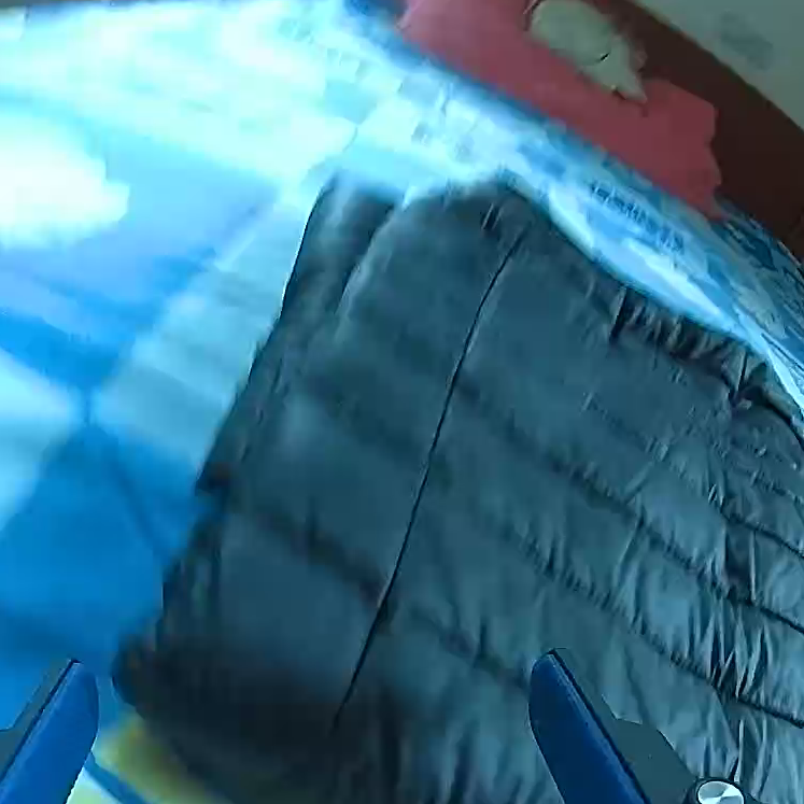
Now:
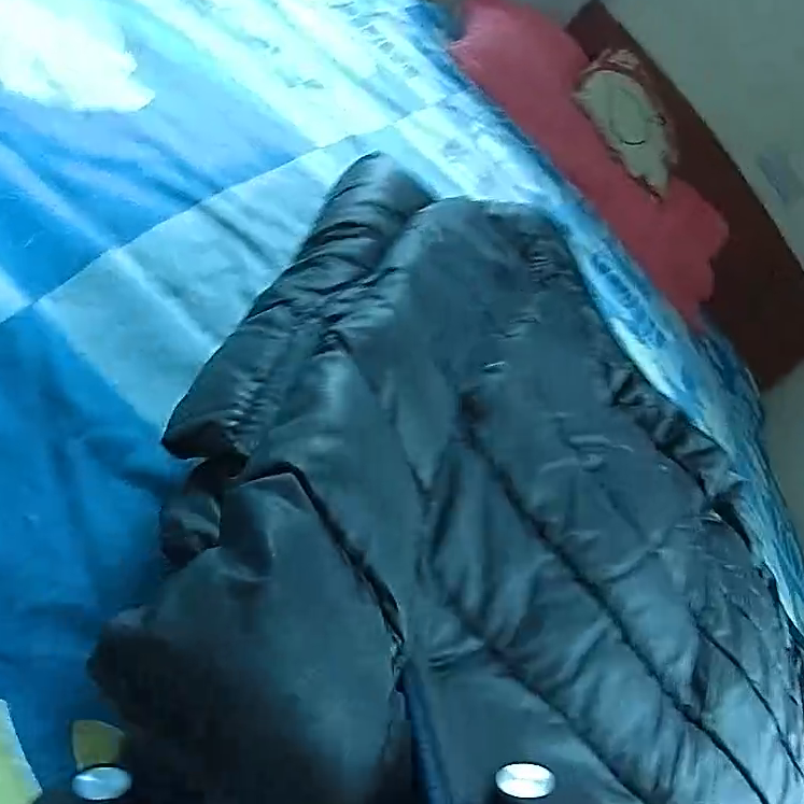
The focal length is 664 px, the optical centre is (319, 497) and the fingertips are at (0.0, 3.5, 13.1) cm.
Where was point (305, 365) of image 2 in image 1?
[278, 406]
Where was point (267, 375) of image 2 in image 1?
[259, 417]
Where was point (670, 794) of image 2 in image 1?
[733, 671]
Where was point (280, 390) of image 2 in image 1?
[262, 430]
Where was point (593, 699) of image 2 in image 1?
[640, 600]
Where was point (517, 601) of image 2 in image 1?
[557, 530]
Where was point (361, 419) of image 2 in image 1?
[318, 441]
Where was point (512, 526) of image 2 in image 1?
[534, 472]
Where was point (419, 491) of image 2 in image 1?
[411, 475]
